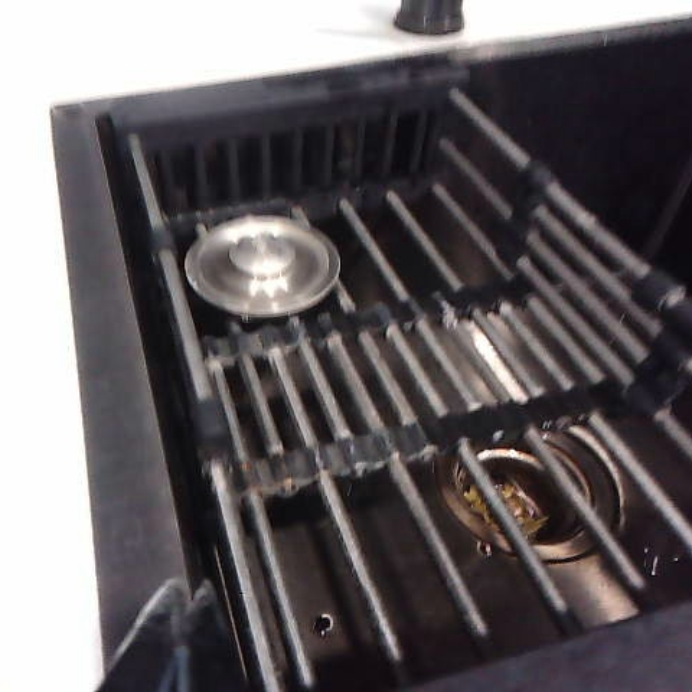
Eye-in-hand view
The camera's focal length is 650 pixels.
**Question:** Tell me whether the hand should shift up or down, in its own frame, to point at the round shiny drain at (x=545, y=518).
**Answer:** down

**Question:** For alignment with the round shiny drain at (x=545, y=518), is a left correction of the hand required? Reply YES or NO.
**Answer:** NO

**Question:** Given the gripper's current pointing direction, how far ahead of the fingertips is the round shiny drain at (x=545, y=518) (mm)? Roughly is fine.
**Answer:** 265

